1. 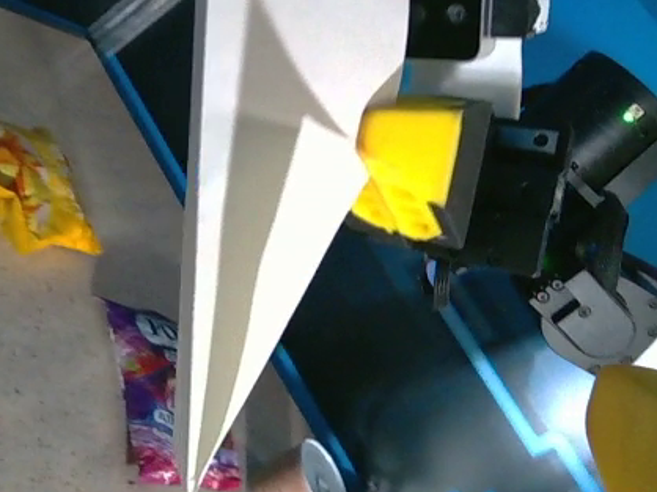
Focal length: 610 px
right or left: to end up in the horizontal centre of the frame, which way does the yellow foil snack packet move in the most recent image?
Right

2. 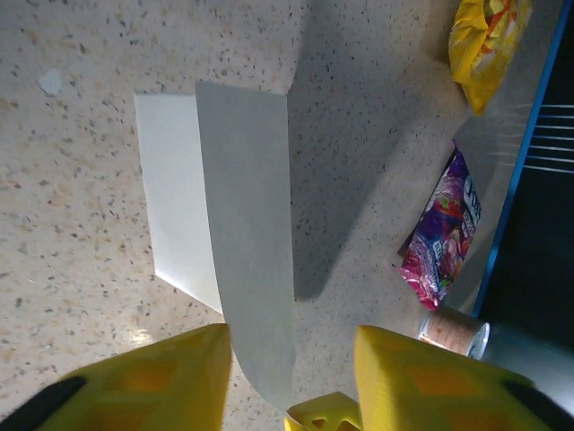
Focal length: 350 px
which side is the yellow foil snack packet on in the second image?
Right

